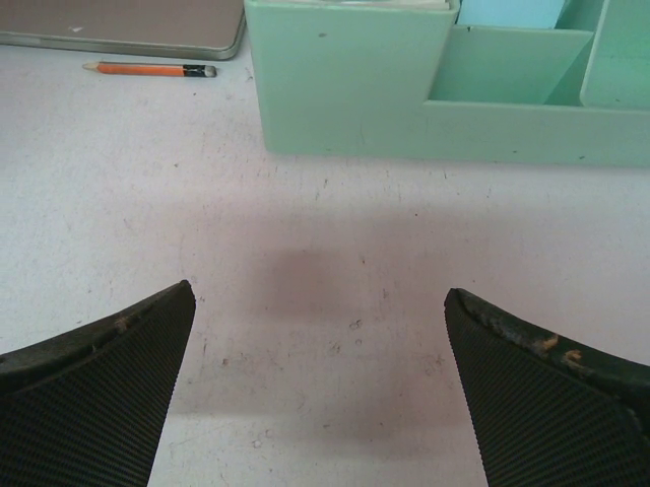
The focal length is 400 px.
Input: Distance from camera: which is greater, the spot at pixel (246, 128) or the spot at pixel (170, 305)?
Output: the spot at pixel (246, 128)
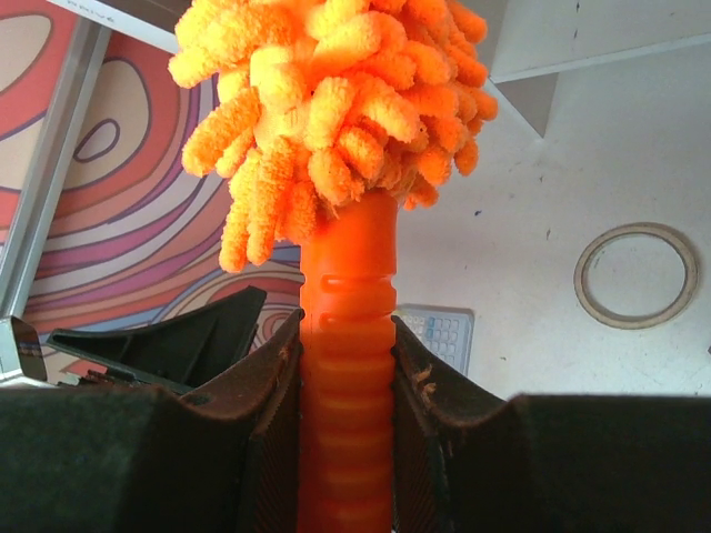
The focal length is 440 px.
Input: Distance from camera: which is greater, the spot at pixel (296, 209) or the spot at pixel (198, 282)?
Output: the spot at pixel (198, 282)
